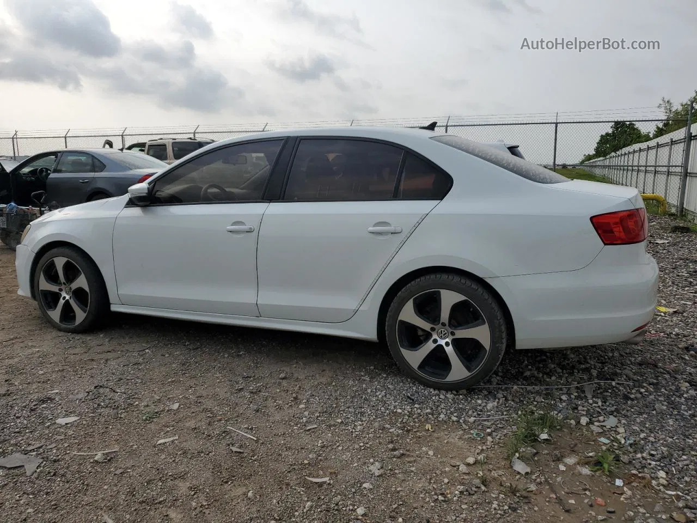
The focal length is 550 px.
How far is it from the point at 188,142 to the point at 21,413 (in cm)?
1233

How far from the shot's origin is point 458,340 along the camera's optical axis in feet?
10.5

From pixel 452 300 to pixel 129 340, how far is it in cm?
259

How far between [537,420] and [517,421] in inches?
4.1

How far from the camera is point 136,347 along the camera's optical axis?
13.5 ft

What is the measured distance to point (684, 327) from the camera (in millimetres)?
4352

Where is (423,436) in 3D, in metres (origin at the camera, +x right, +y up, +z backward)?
(0.39, -0.90, -2.82)

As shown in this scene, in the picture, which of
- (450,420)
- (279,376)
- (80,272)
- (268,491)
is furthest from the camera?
(80,272)

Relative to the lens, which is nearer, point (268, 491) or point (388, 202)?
point (268, 491)

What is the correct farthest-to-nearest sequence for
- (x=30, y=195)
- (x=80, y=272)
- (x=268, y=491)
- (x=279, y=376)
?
(x=30, y=195), (x=80, y=272), (x=279, y=376), (x=268, y=491)

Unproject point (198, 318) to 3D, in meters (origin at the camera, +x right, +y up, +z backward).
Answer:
(-1.08, -0.41, -3.93)

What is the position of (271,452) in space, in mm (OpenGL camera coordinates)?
(-378, -944, -2705)

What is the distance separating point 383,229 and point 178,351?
187cm

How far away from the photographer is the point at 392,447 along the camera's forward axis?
8.92 feet

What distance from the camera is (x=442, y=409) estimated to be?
122 inches

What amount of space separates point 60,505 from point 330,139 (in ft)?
8.30

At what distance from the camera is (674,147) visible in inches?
519

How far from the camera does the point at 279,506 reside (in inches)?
90.7

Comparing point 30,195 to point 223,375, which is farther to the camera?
point 30,195

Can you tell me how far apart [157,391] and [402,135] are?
86.8 inches

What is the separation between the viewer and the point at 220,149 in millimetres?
3934

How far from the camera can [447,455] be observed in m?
2.65

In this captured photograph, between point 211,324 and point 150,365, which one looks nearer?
point 150,365
